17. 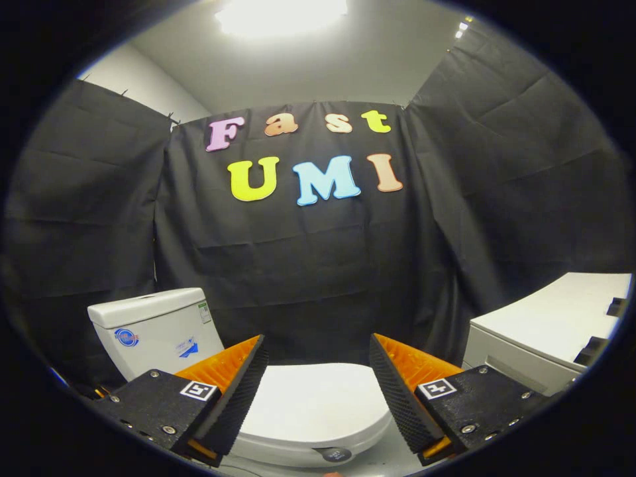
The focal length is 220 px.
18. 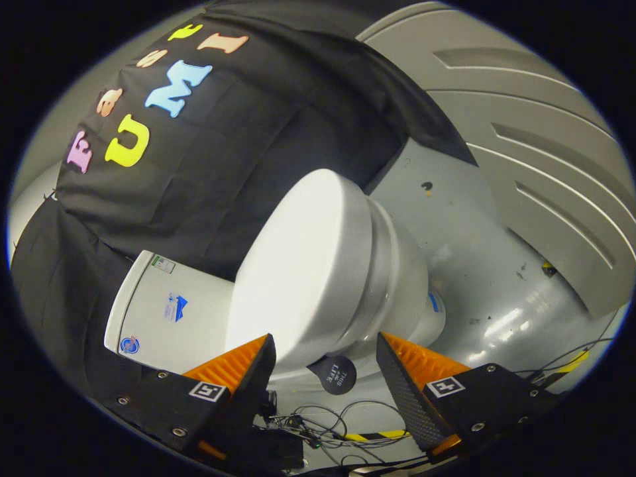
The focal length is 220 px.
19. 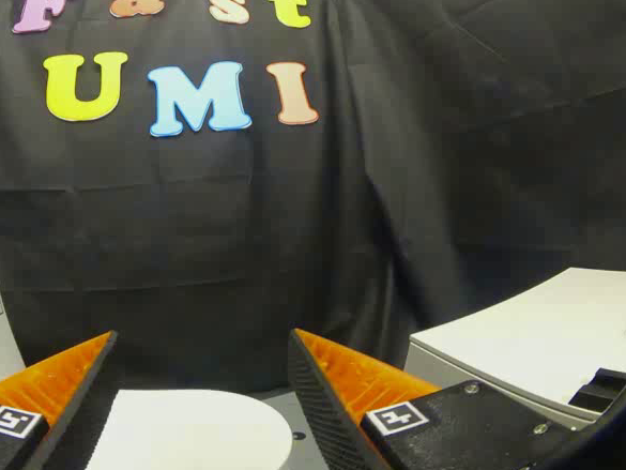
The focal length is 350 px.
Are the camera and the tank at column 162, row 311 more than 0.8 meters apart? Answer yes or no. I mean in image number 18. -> no
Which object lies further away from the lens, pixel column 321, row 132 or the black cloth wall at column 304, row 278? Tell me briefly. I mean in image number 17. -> The more distant is pixel column 321, row 132.
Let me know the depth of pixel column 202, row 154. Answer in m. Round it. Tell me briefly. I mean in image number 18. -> It's 0.85 meters away.
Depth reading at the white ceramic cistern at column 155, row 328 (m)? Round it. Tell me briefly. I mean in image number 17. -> Depth: 0.33 meters.
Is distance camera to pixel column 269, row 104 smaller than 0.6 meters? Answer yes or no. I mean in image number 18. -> no
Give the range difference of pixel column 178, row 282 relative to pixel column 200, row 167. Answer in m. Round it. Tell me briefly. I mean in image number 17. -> My estimate is -0.20 meters.
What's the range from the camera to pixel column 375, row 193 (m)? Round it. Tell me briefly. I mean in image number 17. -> About 1.24 meters from the camera.
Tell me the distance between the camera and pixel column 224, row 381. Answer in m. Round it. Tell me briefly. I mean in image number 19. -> The depth is 1.15 meters.
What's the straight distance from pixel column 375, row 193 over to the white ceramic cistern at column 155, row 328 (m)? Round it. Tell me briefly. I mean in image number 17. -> About 1.26 meters, straight-line.
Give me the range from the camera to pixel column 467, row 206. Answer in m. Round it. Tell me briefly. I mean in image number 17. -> Depth: 0.87 meters.
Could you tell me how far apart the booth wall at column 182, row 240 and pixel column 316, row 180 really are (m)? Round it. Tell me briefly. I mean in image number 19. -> approx 0.55 meters
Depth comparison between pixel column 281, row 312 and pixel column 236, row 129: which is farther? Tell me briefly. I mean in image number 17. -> Probably pixel column 236, row 129.
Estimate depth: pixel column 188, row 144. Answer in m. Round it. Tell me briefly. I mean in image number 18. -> The depth is 0.81 meters.
